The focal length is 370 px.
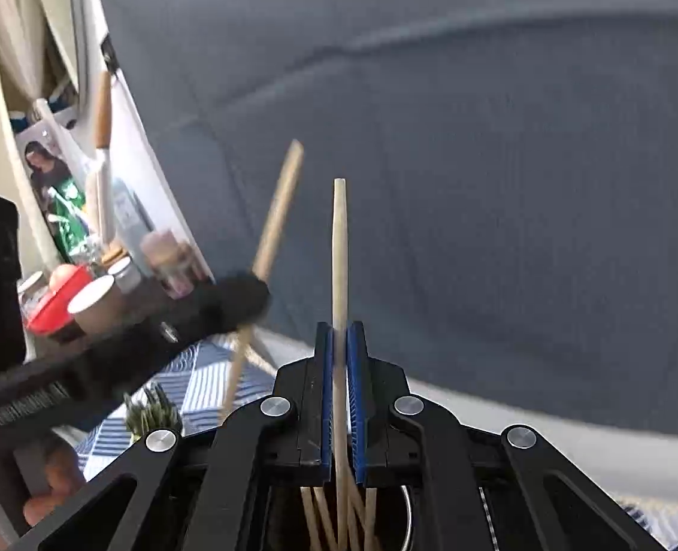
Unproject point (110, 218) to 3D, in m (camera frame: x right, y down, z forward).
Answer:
(-0.325, -0.075, 0.448)

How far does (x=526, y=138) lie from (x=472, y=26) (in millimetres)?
64

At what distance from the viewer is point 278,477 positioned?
7.1 centimetres

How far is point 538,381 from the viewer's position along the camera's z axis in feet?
0.85

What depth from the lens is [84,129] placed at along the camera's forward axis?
0.58m

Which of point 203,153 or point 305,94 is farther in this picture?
point 203,153

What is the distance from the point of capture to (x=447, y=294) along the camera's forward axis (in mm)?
267

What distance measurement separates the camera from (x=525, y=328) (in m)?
0.24

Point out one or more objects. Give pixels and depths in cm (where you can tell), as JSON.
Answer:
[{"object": "small green plant", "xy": [153, 410], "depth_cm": 29.3}, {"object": "paper cup", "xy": [95, 305], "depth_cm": 47.7}, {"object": "red-lidded container", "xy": [60, 302], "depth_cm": 50.5}, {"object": "dark grey fabric panel", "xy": [511, 114], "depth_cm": 16.1}, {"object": "metal cup", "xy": [395, 545]}]

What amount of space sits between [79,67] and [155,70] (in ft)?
0.93

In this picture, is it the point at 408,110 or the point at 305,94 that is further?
the point at 305,94

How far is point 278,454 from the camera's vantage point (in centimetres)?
7.3

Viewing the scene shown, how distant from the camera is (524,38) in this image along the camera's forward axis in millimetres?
131

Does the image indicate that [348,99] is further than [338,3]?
Yes

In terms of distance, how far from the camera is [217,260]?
0.51m

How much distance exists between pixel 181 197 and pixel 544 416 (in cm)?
50.6

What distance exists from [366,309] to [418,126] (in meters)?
0.19

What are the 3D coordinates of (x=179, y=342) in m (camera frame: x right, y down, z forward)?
(-0.053, 0.023, 0.114)
